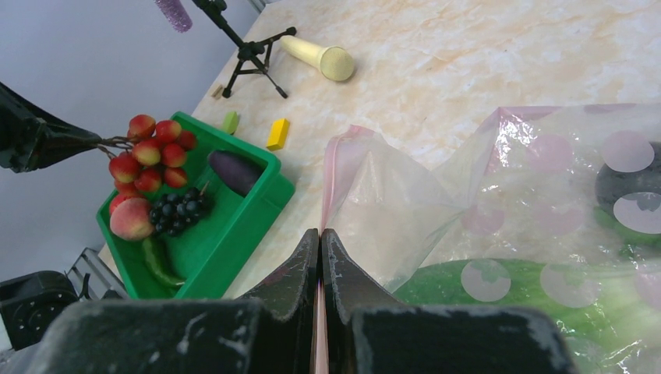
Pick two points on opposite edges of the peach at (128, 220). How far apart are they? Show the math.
Real size ≈ 6.1 cm
Edges: (110, 223), (148, 217)
Size in the image = sqrt((148 - 110)^2 + (223 - 217)^2) = 38 px
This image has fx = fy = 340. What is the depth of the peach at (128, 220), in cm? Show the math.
Distance from the camera = focal length * real size / size in the image = 340 * 6.1 / 38 = 54.6 cm
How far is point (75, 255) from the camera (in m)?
0.702
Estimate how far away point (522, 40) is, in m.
0.367
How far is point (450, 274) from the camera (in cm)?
26.5
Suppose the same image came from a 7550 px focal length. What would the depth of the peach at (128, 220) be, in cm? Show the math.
Distance from the camera = focal length * real size / size in the image = 7550 * 6.1 / 38 = 1212.0 cm
